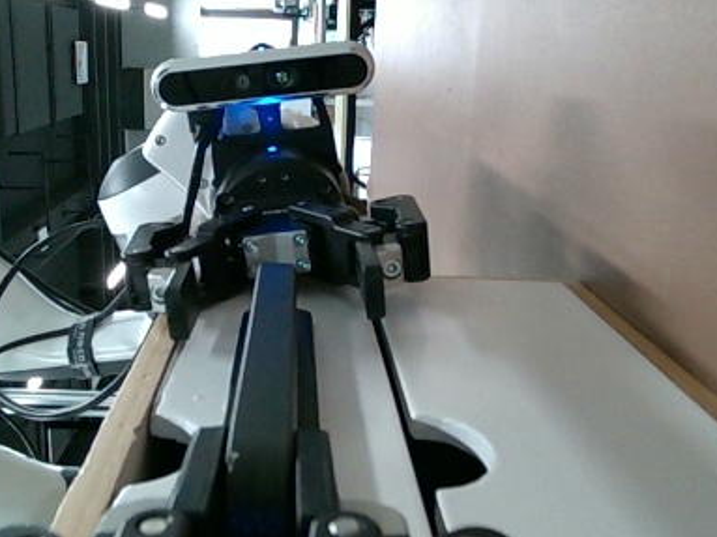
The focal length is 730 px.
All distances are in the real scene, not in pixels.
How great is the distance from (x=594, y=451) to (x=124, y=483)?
133mm

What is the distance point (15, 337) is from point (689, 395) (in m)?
0.42

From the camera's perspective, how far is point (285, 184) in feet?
1.13

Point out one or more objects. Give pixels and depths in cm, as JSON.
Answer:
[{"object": "bar", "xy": [270, 337], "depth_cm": 19.7}]

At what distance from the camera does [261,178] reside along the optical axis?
342mm

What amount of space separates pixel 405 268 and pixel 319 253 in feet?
0.12

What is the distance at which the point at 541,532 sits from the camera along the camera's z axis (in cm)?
18.2

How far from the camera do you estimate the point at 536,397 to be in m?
0.25

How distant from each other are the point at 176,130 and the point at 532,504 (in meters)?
0.32

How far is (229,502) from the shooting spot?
5.39 inches

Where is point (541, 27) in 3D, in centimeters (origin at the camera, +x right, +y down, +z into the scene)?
(11.5, -15.2, 45.0)

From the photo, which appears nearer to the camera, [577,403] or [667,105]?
[577,403]

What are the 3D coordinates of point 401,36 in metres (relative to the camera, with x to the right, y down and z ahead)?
(0.061, -0.334, 1.023)

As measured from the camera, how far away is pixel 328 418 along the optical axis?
0.708ft

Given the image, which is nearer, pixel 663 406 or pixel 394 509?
pixel 394 509

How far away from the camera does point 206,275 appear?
30.2cm

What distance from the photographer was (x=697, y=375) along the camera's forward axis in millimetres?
285

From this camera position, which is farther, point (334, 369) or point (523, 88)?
point (523, 88)
